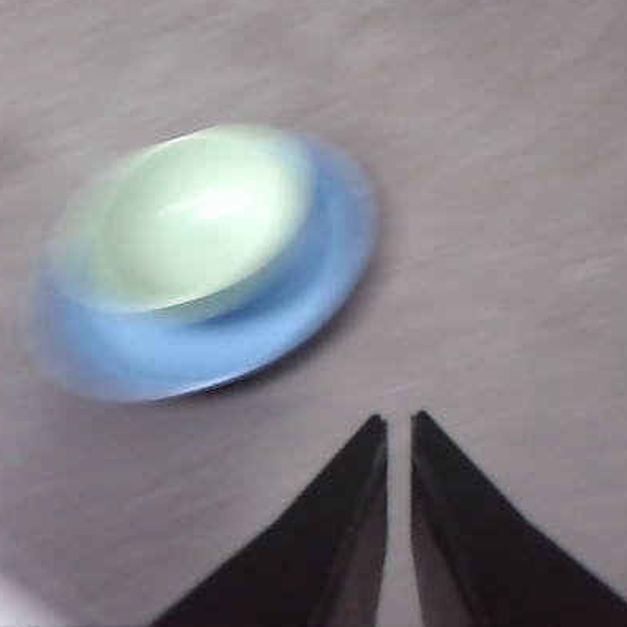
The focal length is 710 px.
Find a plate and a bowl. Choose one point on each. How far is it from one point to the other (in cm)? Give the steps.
Plate: at (281, 317), depth ≈ 44.1 cm
Bowl: at (192, 214), depth ≈ 48.5 cm
Difference in the image plane ≈ 9.5 cm
Depth difference = 48.5 - 44.1 = 4.4 cm
Distance = √(difference in the image plane² + depth difference²) = √(9.5² + 4.4²) = 10.5 cm
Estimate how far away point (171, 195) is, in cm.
48.0
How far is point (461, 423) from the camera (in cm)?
39.0
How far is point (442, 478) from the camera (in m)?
0.097
